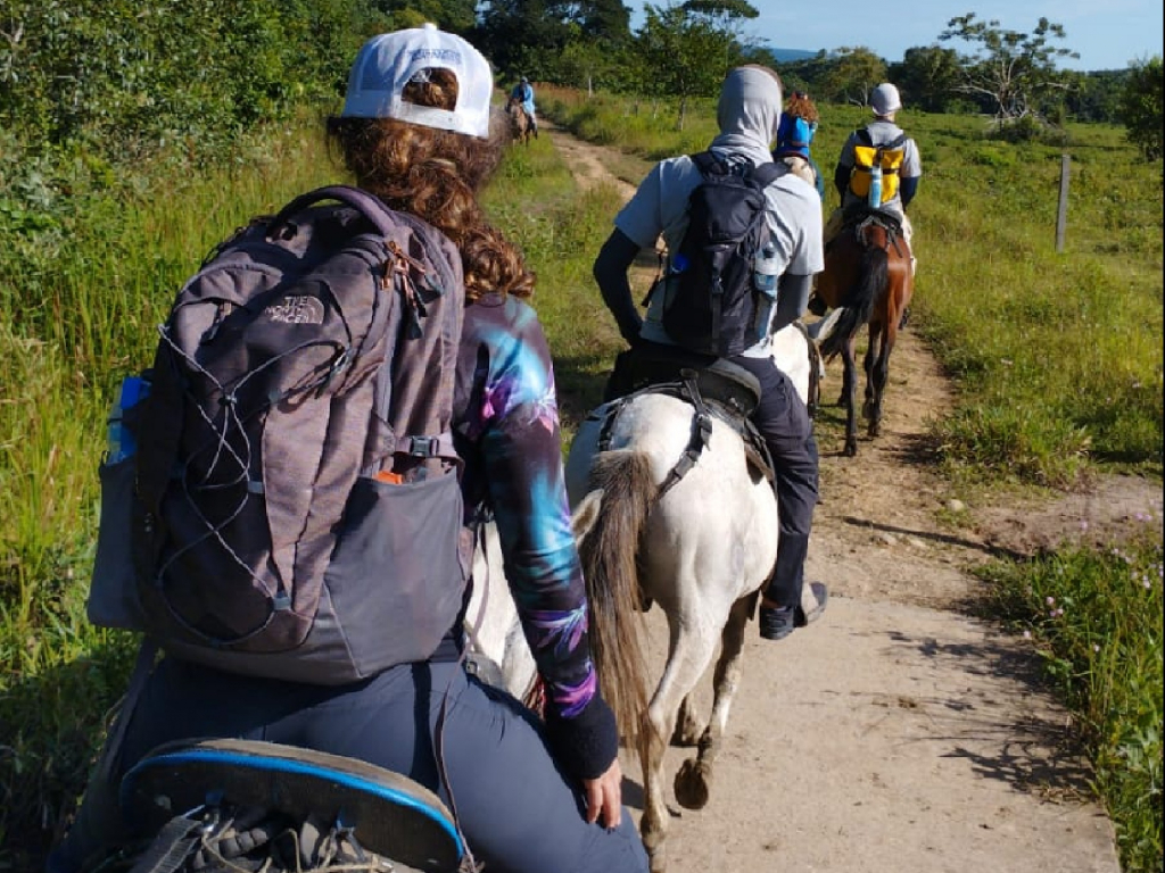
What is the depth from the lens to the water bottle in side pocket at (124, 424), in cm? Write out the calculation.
Opposite edges: (135, 375), (115, 463)
Real span parallel to the image plane ≈ 12.7 cm
Apparent span = √((135 - 115)² + (463 - 375)²) = 90 px
Focal length ≈ 1110 px
Distance = focal length · real span / apparent span = 1110 · 12.7 / 90 = 156.6 cm
